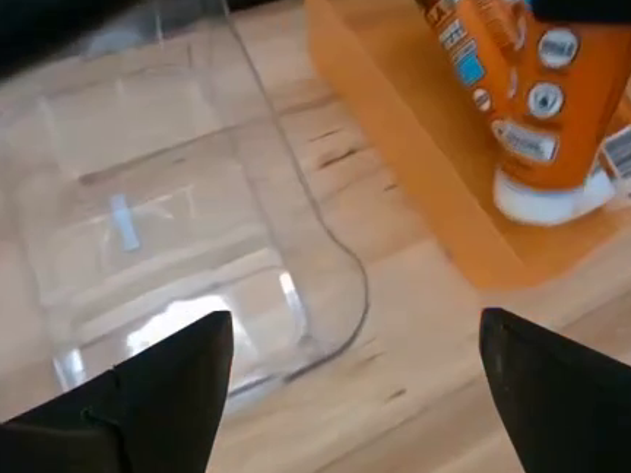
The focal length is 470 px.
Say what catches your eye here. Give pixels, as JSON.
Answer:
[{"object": "clear plastic bin", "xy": [124, 234]}]

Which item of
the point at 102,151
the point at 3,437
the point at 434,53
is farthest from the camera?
the point at 434,53

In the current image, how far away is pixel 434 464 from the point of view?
288mm

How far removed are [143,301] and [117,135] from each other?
120mm

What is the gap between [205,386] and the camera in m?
0.09

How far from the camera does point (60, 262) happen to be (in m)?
0.29

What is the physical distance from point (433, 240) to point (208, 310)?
16.4cm

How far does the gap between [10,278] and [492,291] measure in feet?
1.03

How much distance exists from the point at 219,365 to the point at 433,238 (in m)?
0.27

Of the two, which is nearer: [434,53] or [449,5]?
[449,5]

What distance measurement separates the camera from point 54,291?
287mm

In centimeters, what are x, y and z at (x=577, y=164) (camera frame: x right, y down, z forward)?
(14.9, -4.1, 26.8)

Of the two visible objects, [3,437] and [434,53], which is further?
[434,53]

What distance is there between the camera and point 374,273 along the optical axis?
32.5 cm

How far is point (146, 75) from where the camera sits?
34.9 cm

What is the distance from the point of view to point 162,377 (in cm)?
7.1

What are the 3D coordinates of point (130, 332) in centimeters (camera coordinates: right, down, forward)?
(-11.3, 5.8, 28.6)

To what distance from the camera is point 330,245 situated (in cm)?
32.7
